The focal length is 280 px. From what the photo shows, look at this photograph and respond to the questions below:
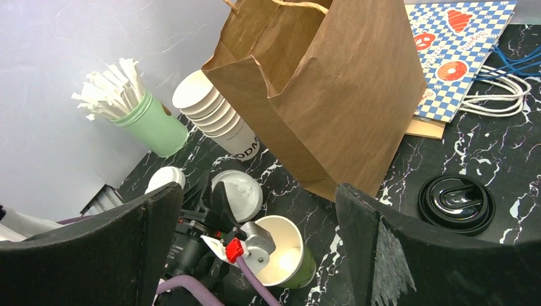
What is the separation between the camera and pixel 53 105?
2.003ft

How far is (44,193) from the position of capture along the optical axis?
65.6 cm

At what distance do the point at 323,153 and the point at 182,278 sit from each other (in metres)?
0.180

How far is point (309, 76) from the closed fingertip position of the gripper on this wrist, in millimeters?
112

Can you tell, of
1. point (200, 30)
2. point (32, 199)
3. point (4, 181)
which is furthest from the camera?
point (200, 30)

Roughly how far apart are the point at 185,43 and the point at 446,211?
743mm

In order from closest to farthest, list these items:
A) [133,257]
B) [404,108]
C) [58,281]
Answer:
[58,281], [133,257], [404,108]

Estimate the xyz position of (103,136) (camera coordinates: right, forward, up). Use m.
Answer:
(-0.432, 0.706, 0.049)

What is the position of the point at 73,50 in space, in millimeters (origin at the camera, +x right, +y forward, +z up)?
(-436, 604, 234)

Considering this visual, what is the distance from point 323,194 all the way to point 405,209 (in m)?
0.127

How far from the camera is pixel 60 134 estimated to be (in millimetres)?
638

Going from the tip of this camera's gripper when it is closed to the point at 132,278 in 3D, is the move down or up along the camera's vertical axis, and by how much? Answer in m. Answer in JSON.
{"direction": "down", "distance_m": 0.026}

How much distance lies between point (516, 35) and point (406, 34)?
1.054 ft

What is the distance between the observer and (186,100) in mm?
459

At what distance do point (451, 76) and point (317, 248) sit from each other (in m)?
0.369

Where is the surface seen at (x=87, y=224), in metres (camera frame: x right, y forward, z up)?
(-0.059, 0.088, -0.022)

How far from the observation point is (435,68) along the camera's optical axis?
0.495m

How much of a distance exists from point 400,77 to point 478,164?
0.187 metres

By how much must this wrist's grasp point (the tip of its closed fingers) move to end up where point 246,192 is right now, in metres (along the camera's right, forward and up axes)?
(-0.037, 0.364, -0.050)

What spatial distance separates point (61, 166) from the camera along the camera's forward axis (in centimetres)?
66.3

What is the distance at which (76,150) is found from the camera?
0.673 m

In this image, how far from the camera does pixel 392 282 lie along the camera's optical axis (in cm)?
8.4

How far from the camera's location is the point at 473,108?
17.65 inches

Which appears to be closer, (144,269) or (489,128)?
(144,269)

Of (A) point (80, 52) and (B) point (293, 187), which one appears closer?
(B) point (293, 187)

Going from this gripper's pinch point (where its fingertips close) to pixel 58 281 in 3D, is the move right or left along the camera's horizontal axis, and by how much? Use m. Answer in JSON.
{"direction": "left", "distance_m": 0.041}
